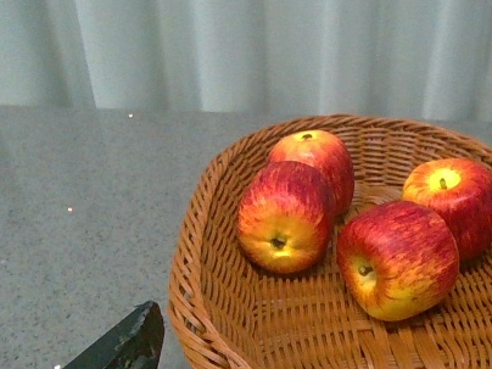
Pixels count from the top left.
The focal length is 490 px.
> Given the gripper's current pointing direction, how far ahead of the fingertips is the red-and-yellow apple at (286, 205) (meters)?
0.184 m
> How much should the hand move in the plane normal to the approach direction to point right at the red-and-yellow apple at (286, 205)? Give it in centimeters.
2.6 cm to the left, 8.0 cm down
